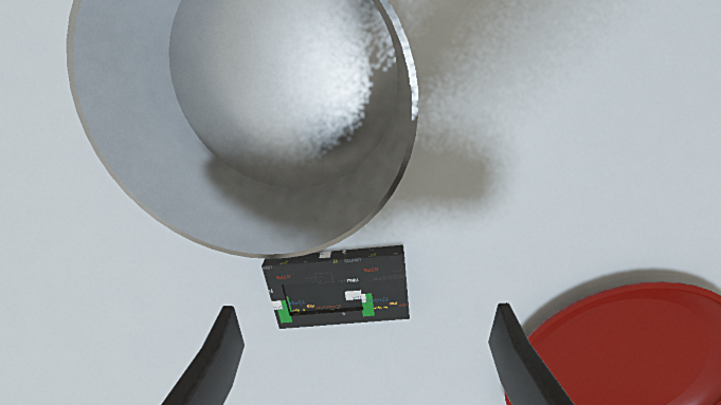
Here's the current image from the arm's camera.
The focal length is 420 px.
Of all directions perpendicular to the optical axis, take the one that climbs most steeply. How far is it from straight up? 66°
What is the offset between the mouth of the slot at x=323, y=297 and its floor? 0.004 metres
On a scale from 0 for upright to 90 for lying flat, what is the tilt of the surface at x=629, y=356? 90°
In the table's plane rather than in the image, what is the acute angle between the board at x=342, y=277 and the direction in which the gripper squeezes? 6°
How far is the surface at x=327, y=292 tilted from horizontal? 0°
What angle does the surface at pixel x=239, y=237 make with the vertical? 1°
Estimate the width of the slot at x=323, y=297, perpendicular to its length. 0.024 metres
